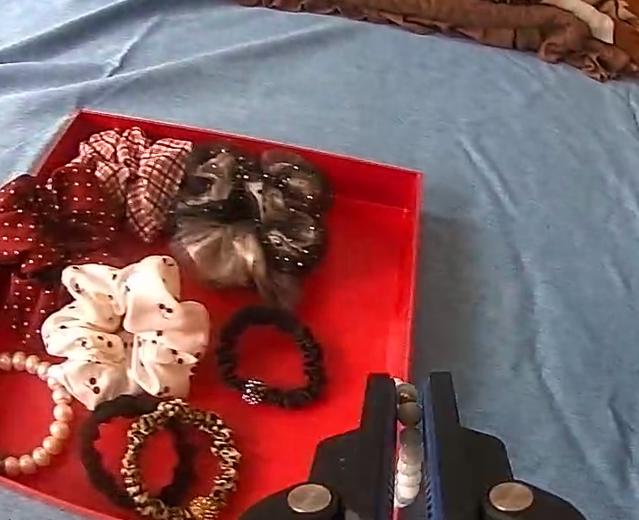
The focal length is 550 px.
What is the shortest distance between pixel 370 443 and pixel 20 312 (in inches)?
9.71

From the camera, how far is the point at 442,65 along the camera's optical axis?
0.475 meters

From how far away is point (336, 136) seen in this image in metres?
0.399

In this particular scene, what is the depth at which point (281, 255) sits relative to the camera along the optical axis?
0.291 metres

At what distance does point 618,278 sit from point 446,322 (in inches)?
5.58

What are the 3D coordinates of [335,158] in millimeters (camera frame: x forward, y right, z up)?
(338, 9, 63)

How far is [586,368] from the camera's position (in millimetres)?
302

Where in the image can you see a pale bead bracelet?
(408, 466)

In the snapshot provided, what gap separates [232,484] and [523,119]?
370 millimetres

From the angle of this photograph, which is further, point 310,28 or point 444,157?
point 310,28

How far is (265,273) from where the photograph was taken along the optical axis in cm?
29.1

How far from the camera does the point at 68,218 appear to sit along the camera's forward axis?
11.14 inches

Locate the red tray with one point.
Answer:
(398, 274)

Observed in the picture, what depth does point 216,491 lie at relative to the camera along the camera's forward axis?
236mm

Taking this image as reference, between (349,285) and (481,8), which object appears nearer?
(349,285)

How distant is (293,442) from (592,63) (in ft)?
1.610

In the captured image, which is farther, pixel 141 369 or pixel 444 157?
pixel 444 157

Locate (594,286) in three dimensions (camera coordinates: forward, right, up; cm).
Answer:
(34.0, 18.7, -1.9)

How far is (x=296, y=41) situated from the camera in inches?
18.34
